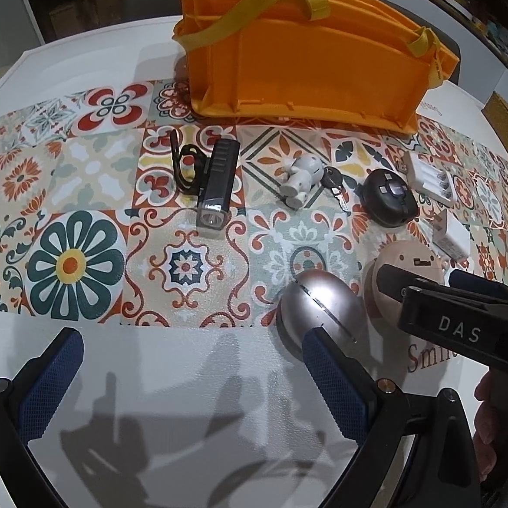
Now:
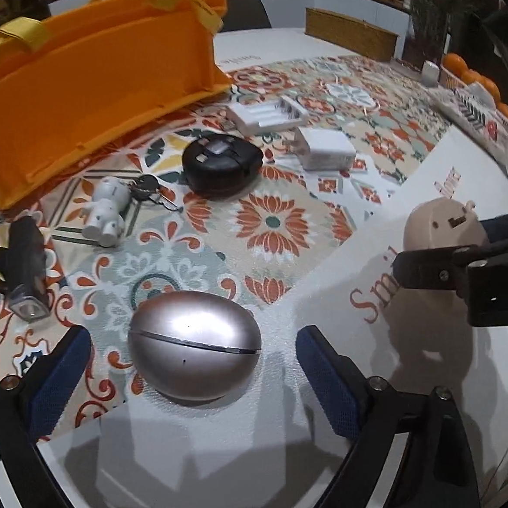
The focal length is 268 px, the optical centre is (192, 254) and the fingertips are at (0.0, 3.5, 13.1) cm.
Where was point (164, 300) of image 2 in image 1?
[325, 275]
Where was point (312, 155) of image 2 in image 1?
[444, 237]
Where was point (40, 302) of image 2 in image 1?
[224, 218]
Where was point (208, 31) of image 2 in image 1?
[429, 88]
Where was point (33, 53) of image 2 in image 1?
[309, 19]
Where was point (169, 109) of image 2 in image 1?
[367, 123]
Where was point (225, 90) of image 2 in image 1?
[410, 134]
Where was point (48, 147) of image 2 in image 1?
[262, 89]
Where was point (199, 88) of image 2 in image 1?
[394, 119]
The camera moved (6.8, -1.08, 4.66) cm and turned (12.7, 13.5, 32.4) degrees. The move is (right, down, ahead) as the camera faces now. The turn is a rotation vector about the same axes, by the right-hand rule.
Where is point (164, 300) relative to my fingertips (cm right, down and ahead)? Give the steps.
Match in image 1: (325, 275)
Lens distortion: too large to triangulate
Depth ≈ 12.5 cm
Right of the camera = (x - centre x) · depth / focal length = (164 - 192) · 12.5 / 268 = -1.3 cm
Down from the camera = (y - centre y) · depth / focal length = (300 - 254) · 12.5 / 268 = 2.1 cm
From the fingertips = (right, down, depth) - fingertips = (-1.3, 2.1, 12.5) - (0.0, 3.5, 13.1) = (-1.3, -1.4, -0.6) cm
Between the fingers? maybe
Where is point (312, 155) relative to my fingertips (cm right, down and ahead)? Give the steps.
Match in image 1: (444, 237)
Lens distortion: too large to triangulate
Depth ≈ 18.5 cm
Right of the camera ≈ 9.4 cm
Down from the camera ≈ -7.8 cm
From the fingertips = (right, down, depth) - fingertips = (9.4, -7.8, 18.5) - (0.0, 3.5, 13.1) = (9.4, -11.3, 5.4) cm
Between the fingers? no
